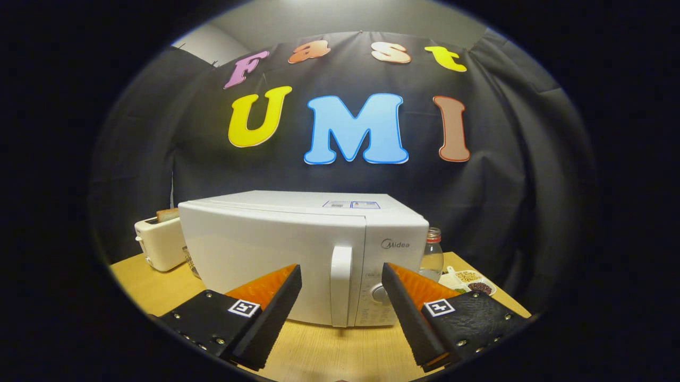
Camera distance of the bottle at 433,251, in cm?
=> Approximately 21.3 cm.
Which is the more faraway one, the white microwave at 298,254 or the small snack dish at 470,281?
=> The more distant is the small snack dish.
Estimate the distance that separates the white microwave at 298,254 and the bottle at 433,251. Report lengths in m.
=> Straight line: 0.182 m.
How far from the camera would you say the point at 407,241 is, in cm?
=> It's 17.1 cm away.
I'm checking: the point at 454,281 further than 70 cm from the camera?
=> no
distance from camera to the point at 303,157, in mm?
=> It's roughly 574 mm from the lens.
